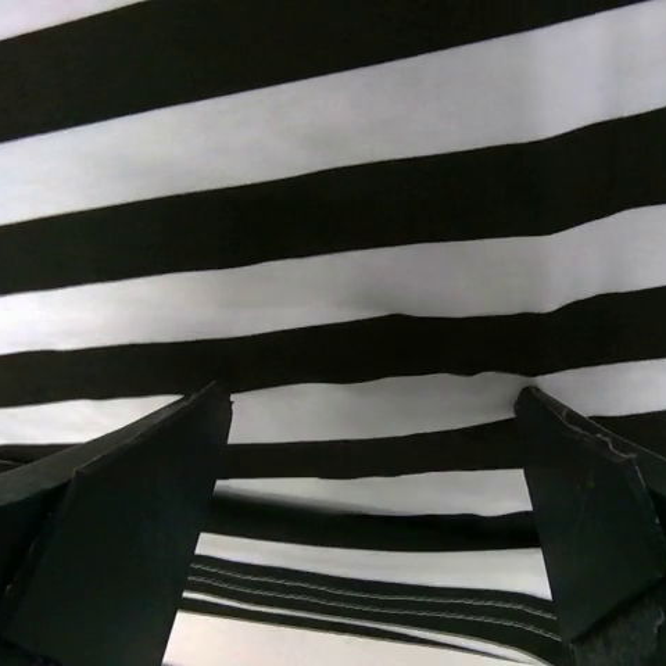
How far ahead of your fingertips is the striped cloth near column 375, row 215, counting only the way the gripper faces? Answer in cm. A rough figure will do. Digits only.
2
